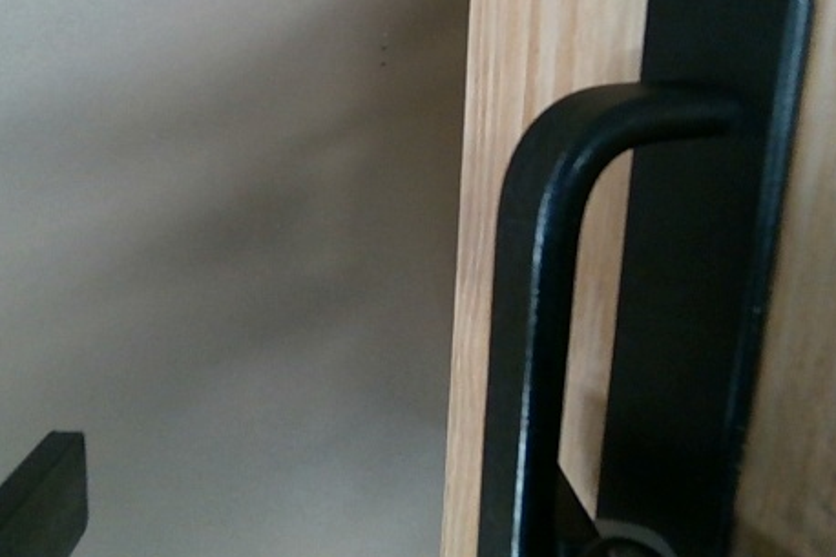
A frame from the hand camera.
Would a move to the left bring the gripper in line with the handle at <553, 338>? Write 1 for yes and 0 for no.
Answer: 0
